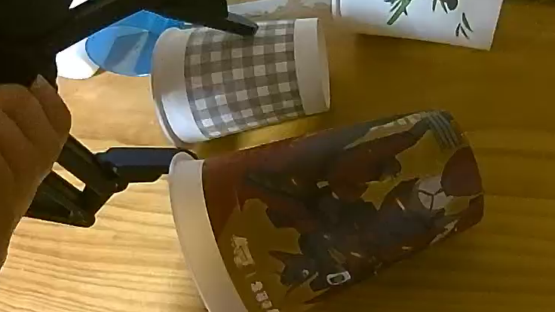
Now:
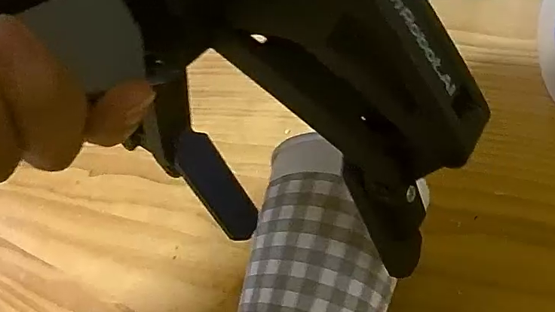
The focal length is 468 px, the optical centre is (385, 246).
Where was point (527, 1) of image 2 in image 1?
hidden
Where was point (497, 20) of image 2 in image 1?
hidden
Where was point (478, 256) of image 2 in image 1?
out of view
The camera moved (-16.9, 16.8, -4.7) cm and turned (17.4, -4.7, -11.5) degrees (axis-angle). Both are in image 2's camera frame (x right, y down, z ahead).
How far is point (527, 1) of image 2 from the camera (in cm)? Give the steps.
Match in image 1: hidden, so can't triangulate
Depth: about 35.7 cm
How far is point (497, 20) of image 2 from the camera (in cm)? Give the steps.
Match in image 1: hidden, so can't triangulate
Depth: about 34.0 cm
